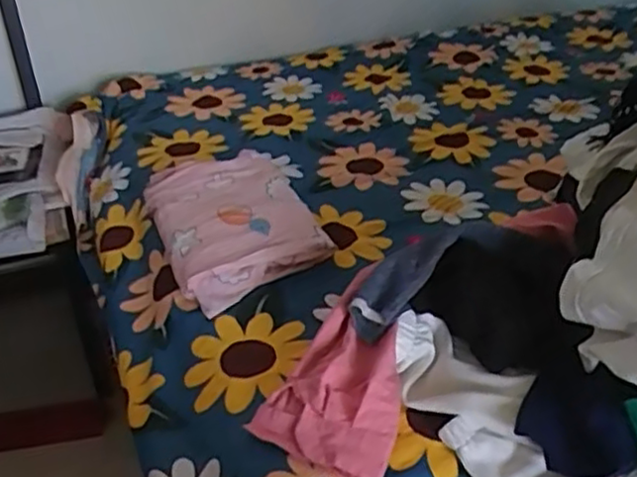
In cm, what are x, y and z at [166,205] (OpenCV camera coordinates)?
(-22.3, -4.9, 102.4)

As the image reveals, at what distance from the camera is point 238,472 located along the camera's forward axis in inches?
26.44

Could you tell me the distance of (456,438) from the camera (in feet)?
2.172

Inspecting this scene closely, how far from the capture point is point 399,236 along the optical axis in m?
1.003

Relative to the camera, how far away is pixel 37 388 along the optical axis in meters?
1.431

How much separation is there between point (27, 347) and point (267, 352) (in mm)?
1043

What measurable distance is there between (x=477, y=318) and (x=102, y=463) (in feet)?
3.120

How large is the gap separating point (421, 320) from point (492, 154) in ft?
1.754

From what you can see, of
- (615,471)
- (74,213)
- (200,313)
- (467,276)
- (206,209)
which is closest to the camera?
(615,471)

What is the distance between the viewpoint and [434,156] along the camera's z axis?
1.197m

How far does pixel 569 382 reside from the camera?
667 millimetres

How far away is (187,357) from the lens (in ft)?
2.700

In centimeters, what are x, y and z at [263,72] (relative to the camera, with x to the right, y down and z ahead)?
(-12.1, -36.3, 151.6)

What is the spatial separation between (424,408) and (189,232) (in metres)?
0.411

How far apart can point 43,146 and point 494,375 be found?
1.070 metres

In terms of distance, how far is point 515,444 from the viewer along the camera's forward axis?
650mm

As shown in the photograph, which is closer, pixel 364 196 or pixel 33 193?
pixel 364 196

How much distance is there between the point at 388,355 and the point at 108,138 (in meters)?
0.848

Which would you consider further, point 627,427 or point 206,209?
point 206,209

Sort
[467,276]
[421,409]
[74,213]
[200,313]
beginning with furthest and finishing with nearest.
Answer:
[74,213] → [200,313] → [467,276] → [421,409]

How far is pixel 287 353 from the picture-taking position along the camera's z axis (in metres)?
0.788

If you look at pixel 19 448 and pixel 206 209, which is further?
pixel 19 448

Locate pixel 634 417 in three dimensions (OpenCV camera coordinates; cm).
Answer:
(26.9, 15.2, 58.4)
